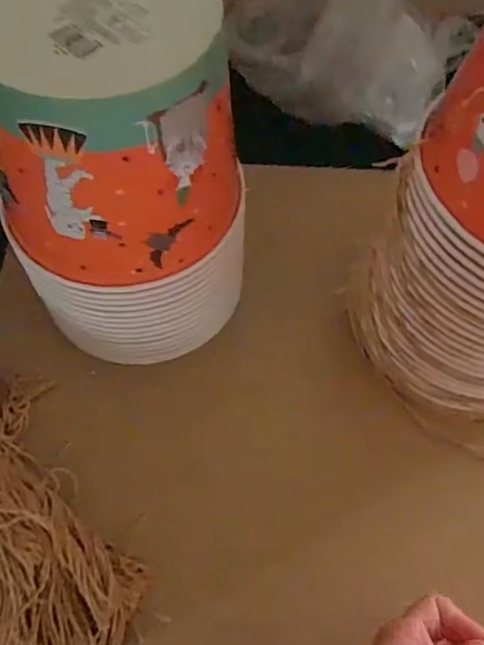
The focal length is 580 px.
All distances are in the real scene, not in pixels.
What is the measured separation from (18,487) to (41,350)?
0.416ft

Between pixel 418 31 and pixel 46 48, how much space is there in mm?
363

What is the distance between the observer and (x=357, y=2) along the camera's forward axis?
19.81 inches

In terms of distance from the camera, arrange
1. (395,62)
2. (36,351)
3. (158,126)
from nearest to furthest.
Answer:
(158,126), (36,351), (395,62)

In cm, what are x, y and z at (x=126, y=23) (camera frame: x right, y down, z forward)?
(-5.9, -15.2, 29.0)

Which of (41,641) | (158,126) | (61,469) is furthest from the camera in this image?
(61,469)

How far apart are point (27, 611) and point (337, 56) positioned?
1.624ft

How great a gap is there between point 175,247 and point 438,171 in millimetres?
153

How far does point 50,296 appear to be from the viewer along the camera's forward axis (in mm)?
400

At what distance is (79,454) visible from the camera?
1.386 ft

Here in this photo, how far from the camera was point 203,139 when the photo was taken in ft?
0.989

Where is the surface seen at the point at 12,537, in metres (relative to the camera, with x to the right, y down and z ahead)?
(-0.138, 0.130, 0.348)

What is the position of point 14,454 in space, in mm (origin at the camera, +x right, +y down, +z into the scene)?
(-155, 90, 392)

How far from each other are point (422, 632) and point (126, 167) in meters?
0.279

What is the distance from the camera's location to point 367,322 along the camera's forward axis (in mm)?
444

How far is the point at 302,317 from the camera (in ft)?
1.850

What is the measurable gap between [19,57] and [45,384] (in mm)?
255

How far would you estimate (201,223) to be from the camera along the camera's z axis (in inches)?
13.49

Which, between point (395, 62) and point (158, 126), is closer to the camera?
point (158, 126)

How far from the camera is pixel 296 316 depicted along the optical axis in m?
0.564

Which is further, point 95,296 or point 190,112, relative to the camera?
point 95,296

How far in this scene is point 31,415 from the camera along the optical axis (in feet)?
1.388

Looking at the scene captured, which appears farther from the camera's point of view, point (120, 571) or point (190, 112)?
point (120, 571)
